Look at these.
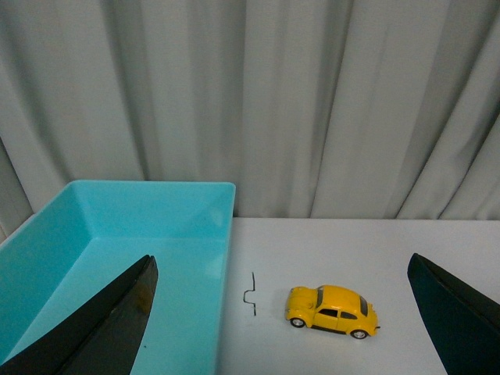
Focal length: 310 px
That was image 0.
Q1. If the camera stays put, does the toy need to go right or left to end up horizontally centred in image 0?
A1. Left.

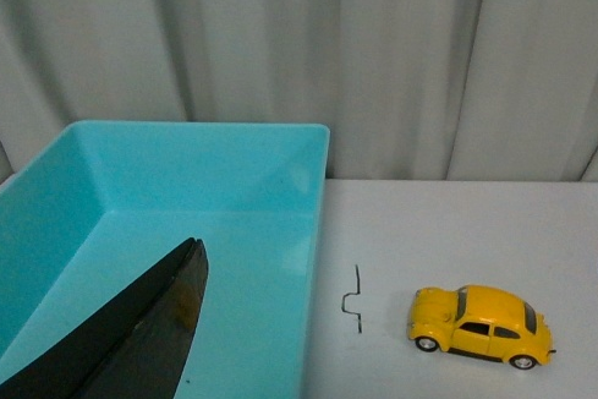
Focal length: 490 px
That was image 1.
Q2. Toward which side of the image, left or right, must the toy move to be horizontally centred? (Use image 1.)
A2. Left.

